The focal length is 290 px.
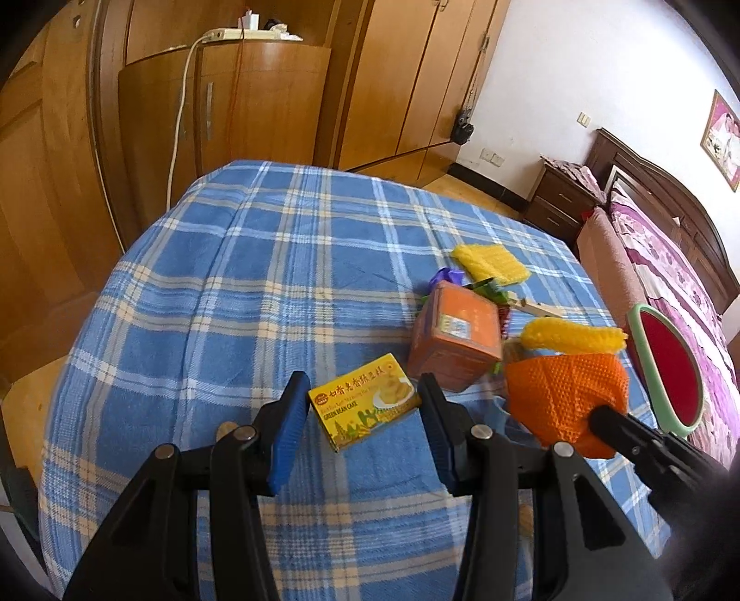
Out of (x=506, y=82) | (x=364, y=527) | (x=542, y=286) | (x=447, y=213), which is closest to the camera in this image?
(x=364, y=527)

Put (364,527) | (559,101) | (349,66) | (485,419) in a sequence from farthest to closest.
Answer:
1. (559,101)
2. (349,66)
3. (485,419)
4. (364,527)

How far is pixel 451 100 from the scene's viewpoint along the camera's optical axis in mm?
1192

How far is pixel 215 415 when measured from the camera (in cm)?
13.3

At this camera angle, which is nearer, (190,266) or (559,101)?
(190,266)

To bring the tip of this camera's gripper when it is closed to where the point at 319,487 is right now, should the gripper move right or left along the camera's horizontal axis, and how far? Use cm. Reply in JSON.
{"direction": "left", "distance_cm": 2.4}

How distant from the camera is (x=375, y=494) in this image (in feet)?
0.415

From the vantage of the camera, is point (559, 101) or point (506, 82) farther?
point (506, 82)

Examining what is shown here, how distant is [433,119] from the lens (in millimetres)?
1149

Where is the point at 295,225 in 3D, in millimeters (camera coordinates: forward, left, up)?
(259, 67, 77)

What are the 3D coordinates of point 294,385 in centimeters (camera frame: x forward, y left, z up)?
(10.5, 2.8, -3.1)

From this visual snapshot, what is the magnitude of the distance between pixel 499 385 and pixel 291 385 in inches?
6.03

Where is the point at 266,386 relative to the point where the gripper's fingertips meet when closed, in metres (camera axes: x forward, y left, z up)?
(0.023, 0.058, -0.012)

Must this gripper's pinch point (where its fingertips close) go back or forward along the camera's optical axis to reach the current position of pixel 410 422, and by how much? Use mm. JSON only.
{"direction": "forward", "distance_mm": 29}

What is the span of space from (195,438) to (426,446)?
0.131 m

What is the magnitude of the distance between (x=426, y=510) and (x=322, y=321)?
0.452 ft

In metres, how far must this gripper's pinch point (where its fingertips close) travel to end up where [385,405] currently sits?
0.024

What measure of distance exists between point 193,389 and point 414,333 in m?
0.146

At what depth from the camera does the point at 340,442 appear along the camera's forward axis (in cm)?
9.8

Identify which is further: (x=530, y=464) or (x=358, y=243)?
(x=358, y=243)

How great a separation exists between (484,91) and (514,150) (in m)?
0.504

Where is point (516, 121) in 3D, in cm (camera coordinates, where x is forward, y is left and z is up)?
(152.7, -108.8, 133.9)

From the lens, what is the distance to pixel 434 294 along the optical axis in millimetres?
165

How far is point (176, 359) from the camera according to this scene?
14.7 centimetres

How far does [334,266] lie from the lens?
0.763 ft

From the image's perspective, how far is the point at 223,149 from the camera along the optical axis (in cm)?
55.9

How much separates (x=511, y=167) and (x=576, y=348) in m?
2.175
